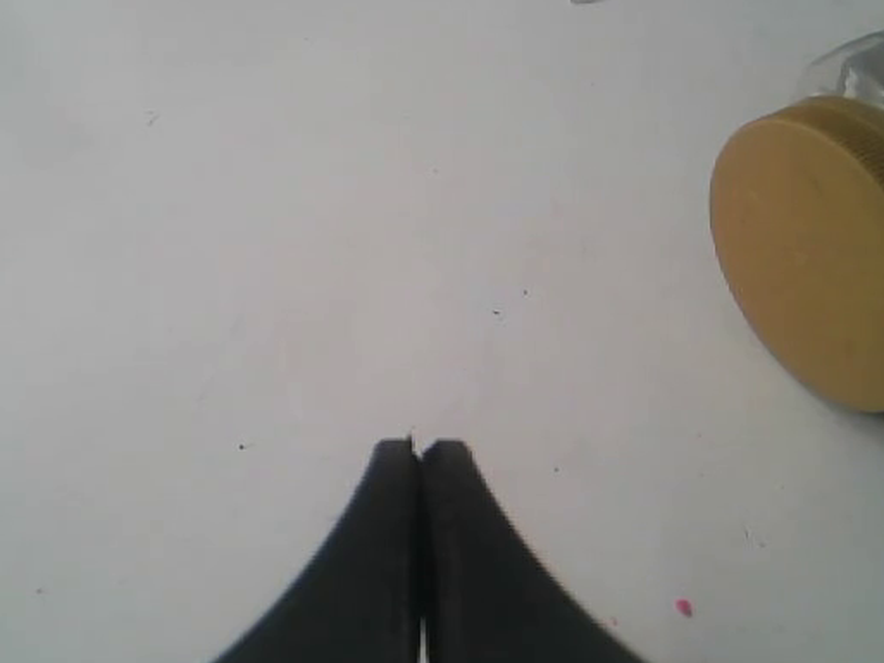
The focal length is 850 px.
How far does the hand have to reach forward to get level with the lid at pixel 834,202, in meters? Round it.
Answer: 0.12 meters
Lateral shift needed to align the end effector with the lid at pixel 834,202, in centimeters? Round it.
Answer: right by 11 centimeters
